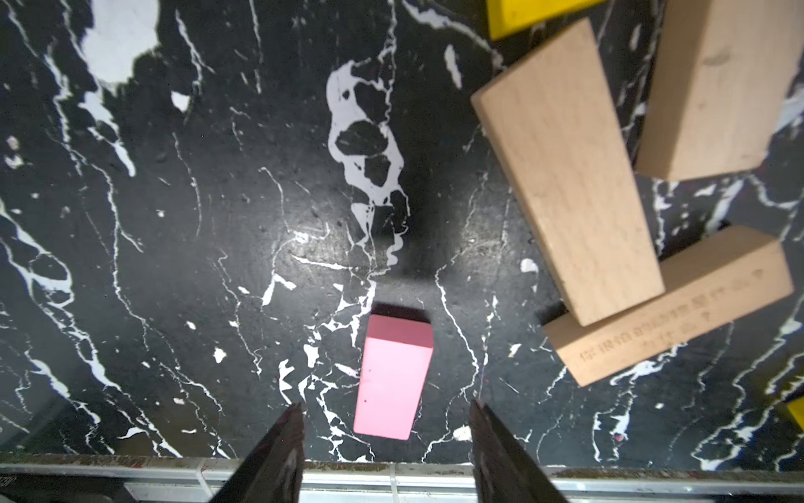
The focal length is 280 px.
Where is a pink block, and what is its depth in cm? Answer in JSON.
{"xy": [398, 350], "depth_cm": 11.7}
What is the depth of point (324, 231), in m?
0.113
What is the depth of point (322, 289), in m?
0.125
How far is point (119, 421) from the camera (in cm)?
17.4
